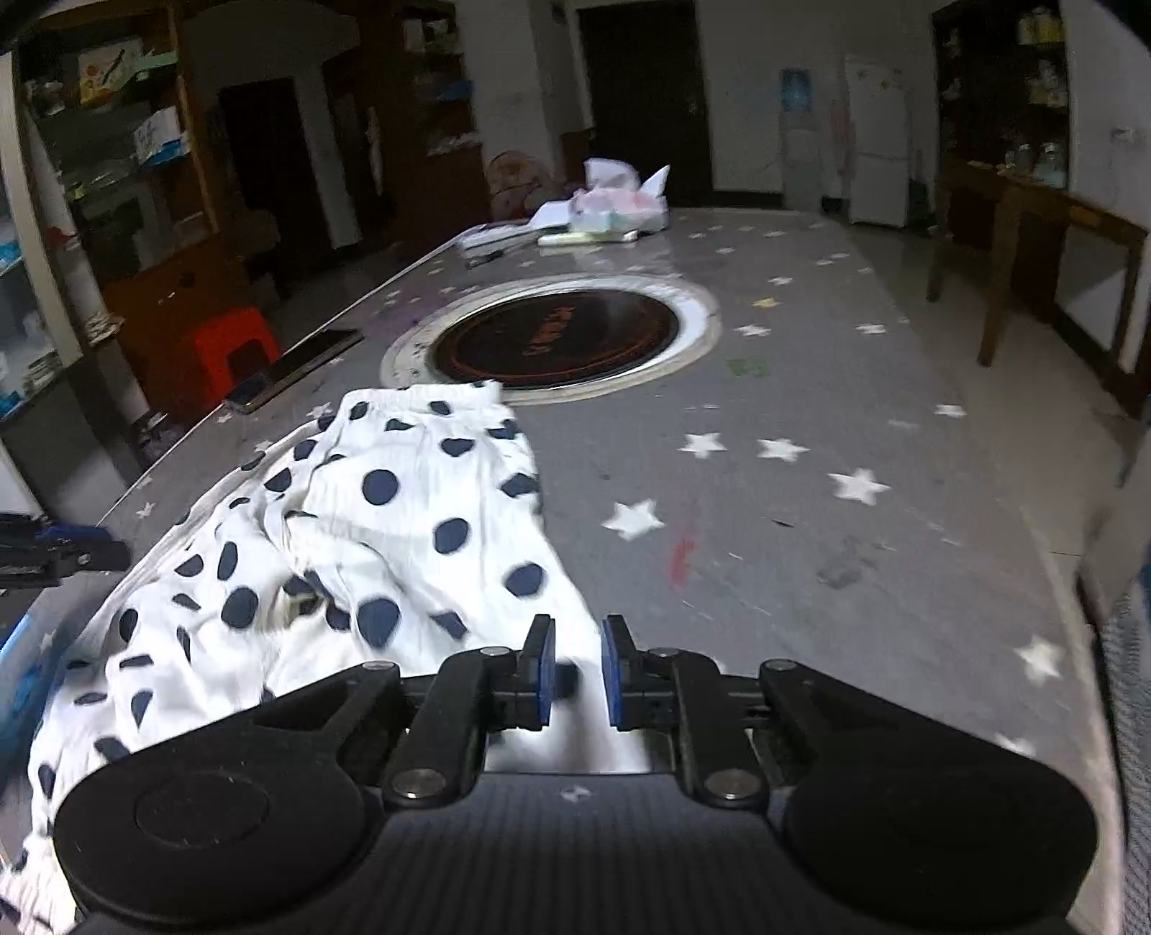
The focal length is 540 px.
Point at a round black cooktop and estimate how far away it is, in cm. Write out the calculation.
Pixel: (537, 342)
Edge pixels: (431, 356), (678, 324)
Size in the image = √((678 − 431)² + (356 − 324)²) = 249 px
True size ≈ 22.6 cm
Distance = focal length × true size ÷ size in the image = 540 × 22.6 ÷ 249 = 49.0 cm
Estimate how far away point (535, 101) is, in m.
3.236
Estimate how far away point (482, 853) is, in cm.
4.4
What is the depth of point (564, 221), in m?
0.787
